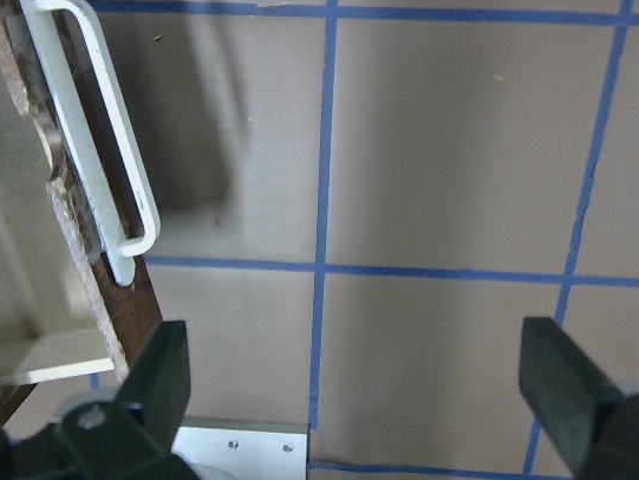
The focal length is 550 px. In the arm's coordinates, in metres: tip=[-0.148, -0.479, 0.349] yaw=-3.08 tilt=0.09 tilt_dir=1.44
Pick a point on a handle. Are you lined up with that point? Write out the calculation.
Handle: pixel (38, 4)
Going straight down, the gripper lands at: (342, 125)
Error right in the image ≈ -0.172 m
Error up in the image ≈ 0.099 m
Image right, in the arm's axes = (cos(yaw), sin(yaw)) = (cos(-3.08), sin(-3.08)) = (-0.998, -0.062)
Image up, in the arm's axes = (-sin(yaw), cos(yaw)) = (0.062, -0.998)
Move = error right × image right + error up × image up = -0.172 × (-0.998, -0.062) + 0.099 × (0.062, -0.998) = (0.178, -0.088) m
Goal = tip + move = (-0.148, -0.479) + (0.178, -0.088) = (0.030, -0.567) m
Distance to move = √(0.178² + (-0.088)²) = 0.199 m
Lined up (within 0.02 m)? 0.199 ≥ 0.02, so no
